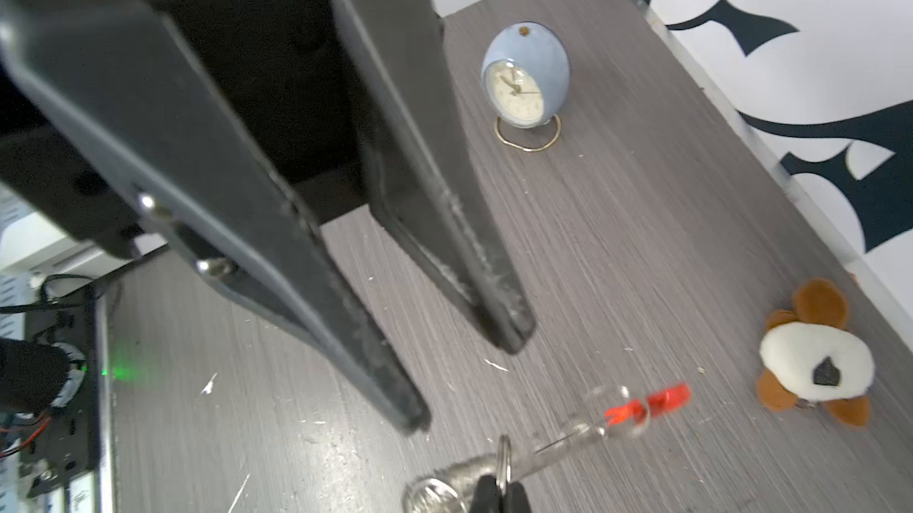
Operator: Looking at the small blue clock, how wide is it? Roughly is fine. Reply in plain English.
Robot: Around 88 mm, I'd say.
Operator: closer one? the brown-and-white plush / the small blue clock
Reply in plain English.
Robot: It looks like the brown-and-white plush is nearer.
Operator: Tell me how far it is between the brown-and-white plush at column 819, row 361 and the small blue clock at column 526, row 61. Roughly is fine. Reply in plain English.
Robot: It's about 343 mm.
